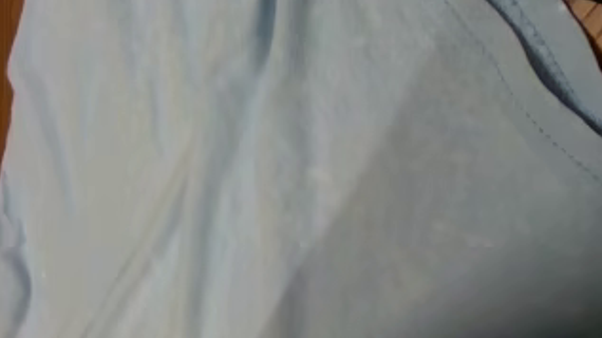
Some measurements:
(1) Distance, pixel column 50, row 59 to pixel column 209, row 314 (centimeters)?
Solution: I'd say 15.8 centimeters.
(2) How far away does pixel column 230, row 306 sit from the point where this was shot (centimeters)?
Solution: About 27.7 centimeters.
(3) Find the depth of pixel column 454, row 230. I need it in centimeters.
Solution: Looks like 18.1 centimeters.
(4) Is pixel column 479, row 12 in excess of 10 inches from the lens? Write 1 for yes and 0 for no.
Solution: 0
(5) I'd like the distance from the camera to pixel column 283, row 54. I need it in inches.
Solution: About 8.4 inches.
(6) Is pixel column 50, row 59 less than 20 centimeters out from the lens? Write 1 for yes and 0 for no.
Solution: 0
